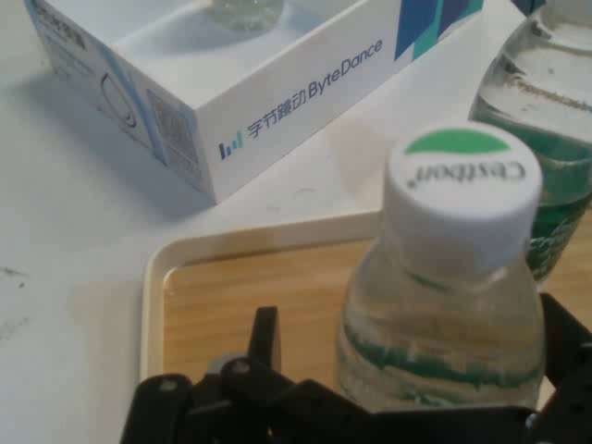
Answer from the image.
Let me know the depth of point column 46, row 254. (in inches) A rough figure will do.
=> Close to 14 in.
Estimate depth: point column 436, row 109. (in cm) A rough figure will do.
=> 42 cm from the camera.
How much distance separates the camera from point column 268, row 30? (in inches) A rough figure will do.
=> Estimated at 19 in.
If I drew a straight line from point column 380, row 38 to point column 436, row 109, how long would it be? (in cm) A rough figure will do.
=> roughly 7 cm
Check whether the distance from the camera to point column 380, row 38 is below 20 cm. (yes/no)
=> No.
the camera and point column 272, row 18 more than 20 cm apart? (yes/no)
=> Yes.
